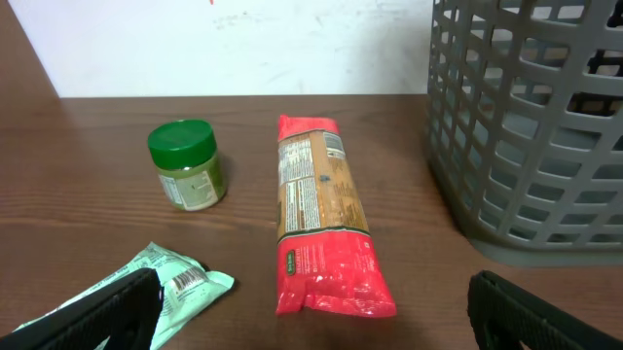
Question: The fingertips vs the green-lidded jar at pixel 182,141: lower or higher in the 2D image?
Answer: lower

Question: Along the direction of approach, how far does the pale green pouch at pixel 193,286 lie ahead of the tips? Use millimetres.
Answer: 107 mm

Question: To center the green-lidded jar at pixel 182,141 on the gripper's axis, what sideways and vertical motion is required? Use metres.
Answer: left 0.132 m / down 0.037 m

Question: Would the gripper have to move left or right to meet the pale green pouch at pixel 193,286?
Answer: left

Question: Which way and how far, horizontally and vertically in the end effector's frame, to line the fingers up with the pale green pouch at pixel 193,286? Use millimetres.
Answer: left 91 mm / down 109 mm

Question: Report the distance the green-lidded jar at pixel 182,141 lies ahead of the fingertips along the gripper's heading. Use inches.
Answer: 9.0 in

